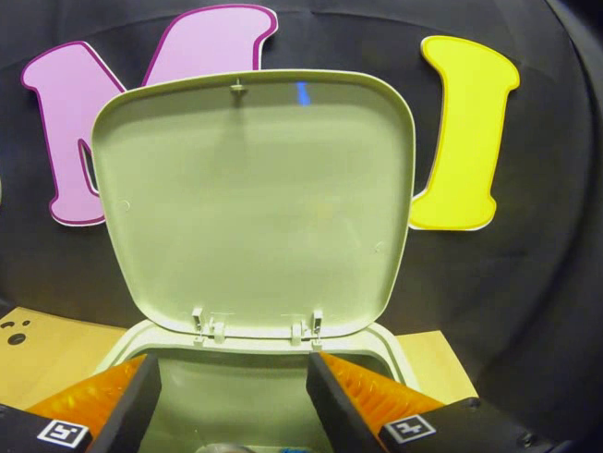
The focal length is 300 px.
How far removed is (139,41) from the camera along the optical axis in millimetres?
241

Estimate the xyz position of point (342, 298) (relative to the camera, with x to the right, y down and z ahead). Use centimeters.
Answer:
(2.8, 5.3, 19.1)

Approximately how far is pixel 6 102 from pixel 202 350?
480 millimetres

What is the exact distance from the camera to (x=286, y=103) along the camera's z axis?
0.140m

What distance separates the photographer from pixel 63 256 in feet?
1.250

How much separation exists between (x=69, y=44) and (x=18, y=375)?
702 mm

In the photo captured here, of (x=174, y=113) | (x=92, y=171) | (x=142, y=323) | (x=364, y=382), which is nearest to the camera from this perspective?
(x=364, y=382)

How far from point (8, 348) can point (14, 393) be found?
0.614 ft

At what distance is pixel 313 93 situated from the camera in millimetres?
139

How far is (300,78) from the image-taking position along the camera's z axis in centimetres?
13.4

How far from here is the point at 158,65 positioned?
258mm

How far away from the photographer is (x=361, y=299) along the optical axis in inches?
7.56

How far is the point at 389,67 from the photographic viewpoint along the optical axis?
28.7 cm

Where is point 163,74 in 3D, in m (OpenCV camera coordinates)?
(-0.141, -0.196, 0.265)

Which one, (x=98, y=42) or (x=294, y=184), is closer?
(x=294, y=184)

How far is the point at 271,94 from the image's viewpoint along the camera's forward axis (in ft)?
0.451

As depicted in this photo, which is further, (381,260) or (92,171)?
(92,171)

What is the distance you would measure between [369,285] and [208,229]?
0.361ft

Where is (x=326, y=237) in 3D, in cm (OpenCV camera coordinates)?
(1.5, 0.7, 17.3)

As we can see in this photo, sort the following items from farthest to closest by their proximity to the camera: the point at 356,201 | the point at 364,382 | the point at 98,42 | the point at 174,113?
the point at 98,42
the point at 356,201
the point at 174,113
the point at 364,382

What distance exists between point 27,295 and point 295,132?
73.6cm

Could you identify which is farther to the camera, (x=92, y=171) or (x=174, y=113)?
(x=92, y=171)

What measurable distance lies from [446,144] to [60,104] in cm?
49.6
